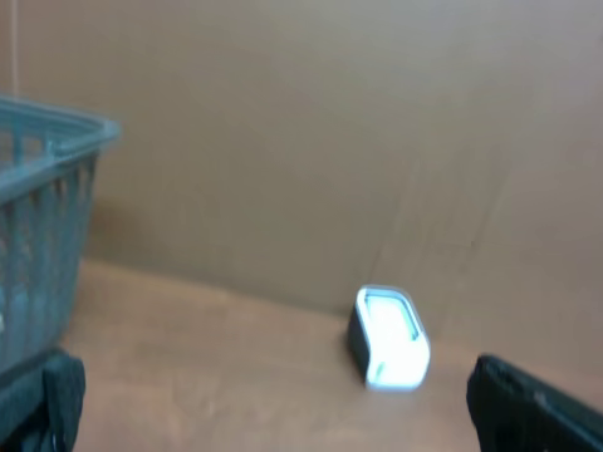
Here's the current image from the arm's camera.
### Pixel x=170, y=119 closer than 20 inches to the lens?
nope

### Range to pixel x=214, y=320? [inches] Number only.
24.6

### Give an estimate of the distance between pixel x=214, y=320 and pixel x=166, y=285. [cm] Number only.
12.0

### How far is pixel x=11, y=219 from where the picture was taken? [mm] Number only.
278

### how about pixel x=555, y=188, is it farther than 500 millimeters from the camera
yep

